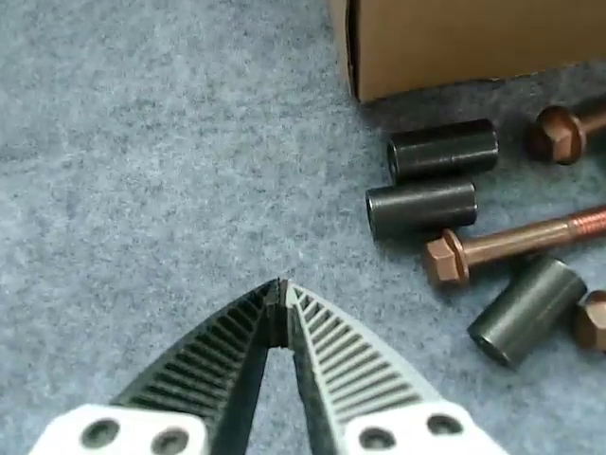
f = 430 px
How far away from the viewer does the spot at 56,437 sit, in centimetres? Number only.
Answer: 6.8
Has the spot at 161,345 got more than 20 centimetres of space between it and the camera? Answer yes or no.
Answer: no
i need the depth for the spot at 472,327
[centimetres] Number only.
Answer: 13.1
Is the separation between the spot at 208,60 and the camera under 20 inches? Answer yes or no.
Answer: yes
